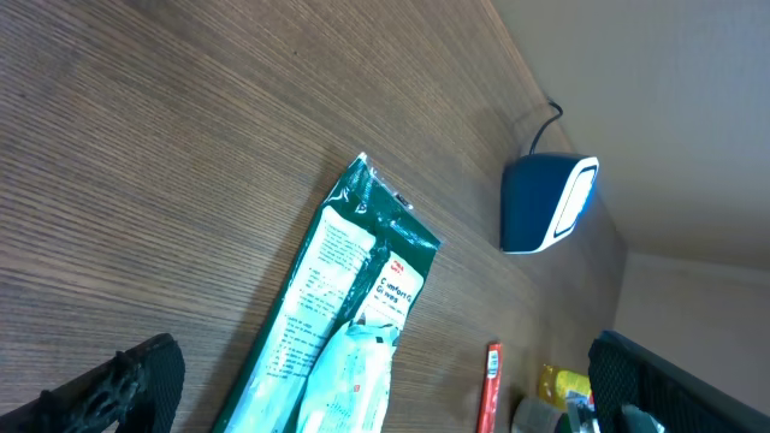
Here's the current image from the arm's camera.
Question: Would at least one of these be false in the camera view: 'the barcode at x=493, y=361 is left of the gripper', 'the gripper is right of the barcode at x=493, y=361'?
Answer: yes

Question: If this photo were flipped horizontally, which side of the pale green packet at x=367, y=251 would the barcode at x=493, y=361 appear on, right or left?
Answer: left

Question: Advising a photographer using on-camera flash on two matching objects: which risks being underexposed, the pale green packet at x=367, y=251 or the barcode at x=493, y=361?
Answer: the barcode

Question: For a time-of-flight sensor at the lens, would the pale green packet at x=367, y=251 or the barcode at x=493, y=361 return its echo later? Answer the barcode at x=493, y=361 or the pale green packet at x=367, y=251.
Answer: the barcode

